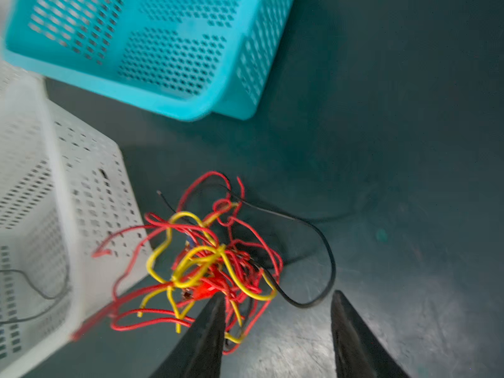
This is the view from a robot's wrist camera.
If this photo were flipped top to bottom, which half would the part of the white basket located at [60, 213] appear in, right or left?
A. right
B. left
B. left
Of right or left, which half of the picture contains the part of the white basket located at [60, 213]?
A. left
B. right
A. left
